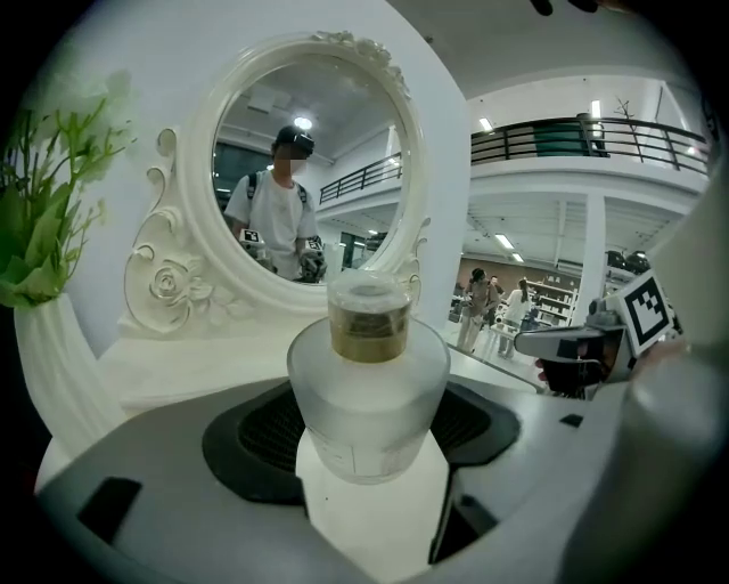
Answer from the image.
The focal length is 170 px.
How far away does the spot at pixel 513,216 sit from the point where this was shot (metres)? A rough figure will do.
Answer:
About 2.85 metres from the camera.
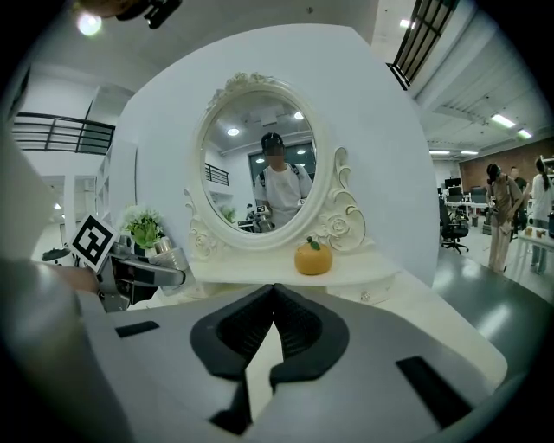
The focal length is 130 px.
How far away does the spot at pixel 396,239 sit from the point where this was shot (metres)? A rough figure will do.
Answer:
About 0.34 metres from the camera.
